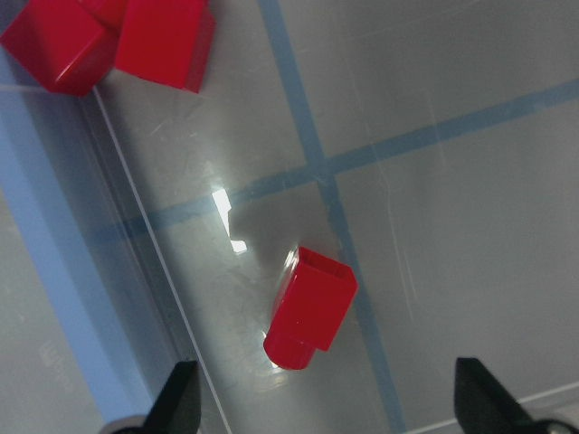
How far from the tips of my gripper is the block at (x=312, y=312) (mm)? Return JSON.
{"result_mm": 45}
